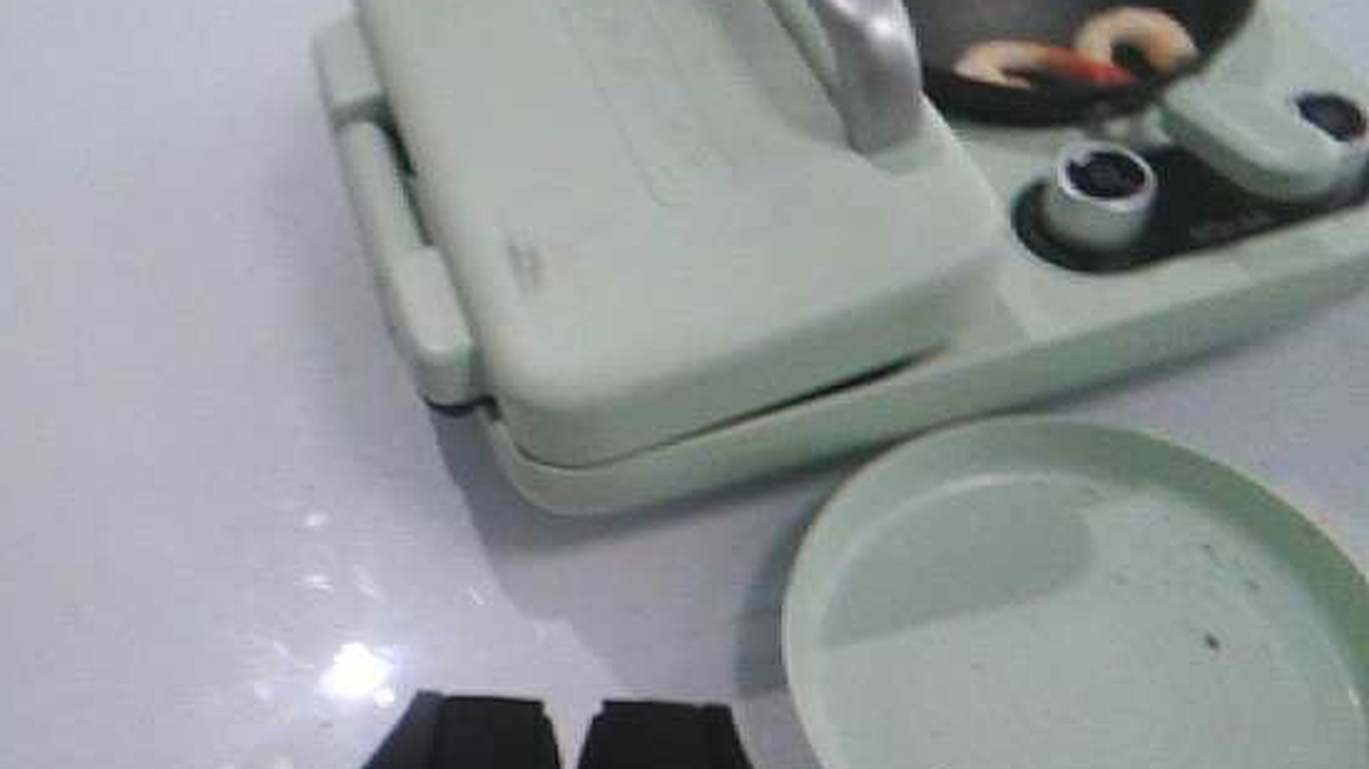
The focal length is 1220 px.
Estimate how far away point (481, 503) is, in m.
0.447
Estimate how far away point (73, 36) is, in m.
0.639
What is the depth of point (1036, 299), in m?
0.403
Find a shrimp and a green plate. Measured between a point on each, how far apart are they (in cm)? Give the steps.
Shrimp: at (1151, 31), depth ≈ 46.6 cm
Green plate: at (1079, 665), depth ≈ 38.7 cm
Offset across the image ≈ 23.8 cm
Depth offset = 46.6 − 38.7 = 7.9 cm
Total distance = √(offset across the image² + depth offset²) = √(23.8² + 7.9²) = 25.1 cm
